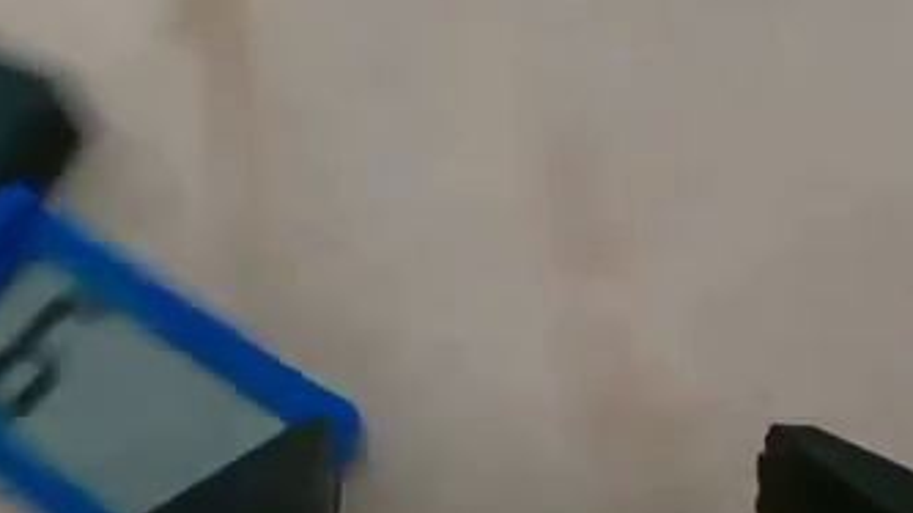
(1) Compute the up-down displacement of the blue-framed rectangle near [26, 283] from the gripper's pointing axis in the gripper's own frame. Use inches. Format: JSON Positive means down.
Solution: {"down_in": -0.5}
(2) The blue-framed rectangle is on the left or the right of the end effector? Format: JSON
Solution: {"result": "left"}
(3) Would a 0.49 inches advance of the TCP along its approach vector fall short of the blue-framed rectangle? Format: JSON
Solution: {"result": true}
